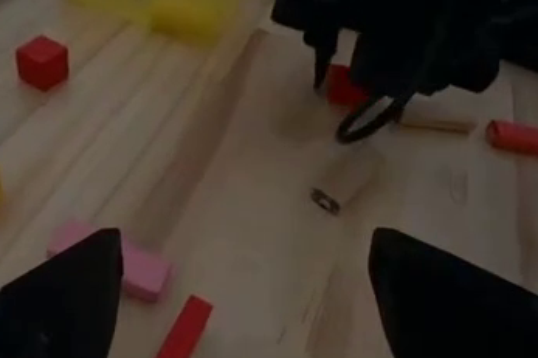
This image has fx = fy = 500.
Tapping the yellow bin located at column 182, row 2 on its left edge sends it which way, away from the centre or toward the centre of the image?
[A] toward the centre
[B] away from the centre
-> A
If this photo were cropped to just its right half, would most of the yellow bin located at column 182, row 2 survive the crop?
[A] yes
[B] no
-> B
